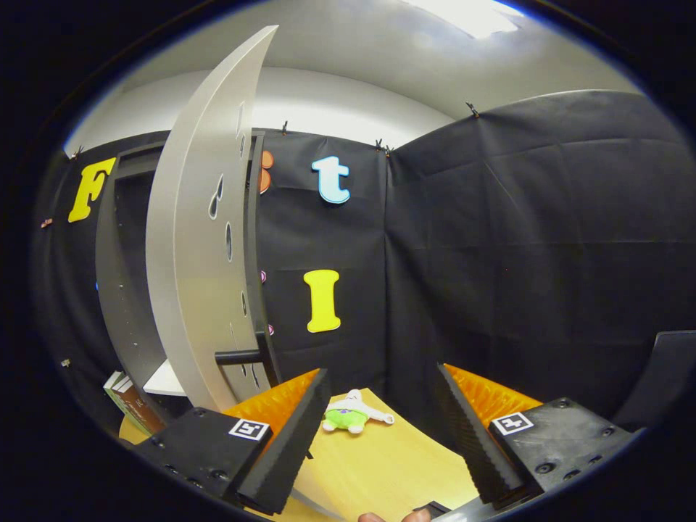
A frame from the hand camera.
the spot at <456, 210> or the small green-and-white plush toy at pixel <348, 417> nearer to camera
Tell me briefly.
Answer:
The small green-and-white plush toy at pixel <348, 417>, it seems.
What's the camera depth reading for the spot at <381, 180> in metres? Tell me briefly.
Answer:
The spot at <381, 180> sits about 1.44 m away.
In this picture, how far from the camera is the spot at <298, 226> in metres? Tell me briefly.
Answer:
It's about 1.24 m away.
